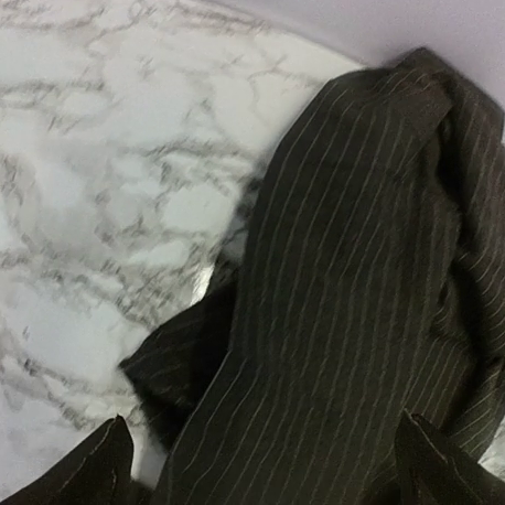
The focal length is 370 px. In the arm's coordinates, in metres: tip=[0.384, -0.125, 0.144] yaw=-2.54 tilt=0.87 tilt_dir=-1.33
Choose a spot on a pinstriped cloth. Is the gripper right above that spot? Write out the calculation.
Pinstriped cloth: at (401, 289)
Going straight down, the gripper lands at: (192, 414)
Gap right in the image: about 0.150 m
Gap up in the image: about 0.079 m
Image right, in the arm's axes = (cos(yaw), sin(yaw)) = (cos(-2.54), sin(-2.54)) = (-0.824, -0.566)
Image up, in the arm's axes = (-sin(yaw), cos(yaw)) = (0.566, -0.824)
Move = gap right * image right + gap up * image up = 0.150 * (-0.824, -0.566) + 0.079 * (0.566, -0.824) = (-0.079, -0.150) m
Target = tip + move = (0.384, -0.125) + (-0.079, -0.150) = (0.305, -0.275) m
Distance to move = sqrt((-0.079)^2 + (-0.150)^2) = 0.170 m
Lined up (within 0.02 m)? 0.170 >= 0.02, so no
